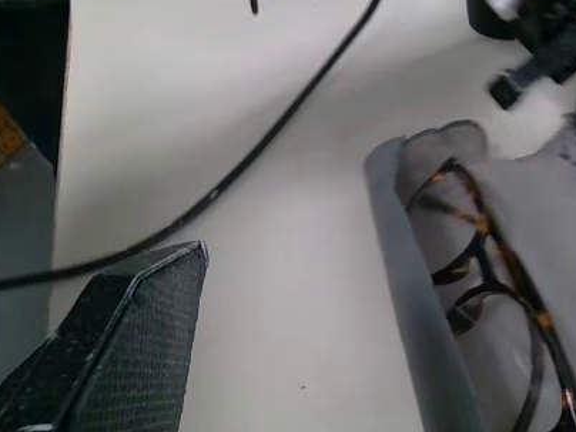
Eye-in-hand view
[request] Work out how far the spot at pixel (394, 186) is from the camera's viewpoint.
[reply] Approx. 222 mm.
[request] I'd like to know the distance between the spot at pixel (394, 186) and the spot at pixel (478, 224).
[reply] Approx. 36 mm.
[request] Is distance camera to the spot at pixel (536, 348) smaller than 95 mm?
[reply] Nope.
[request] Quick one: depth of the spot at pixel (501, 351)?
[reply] Approx. 180 mm.
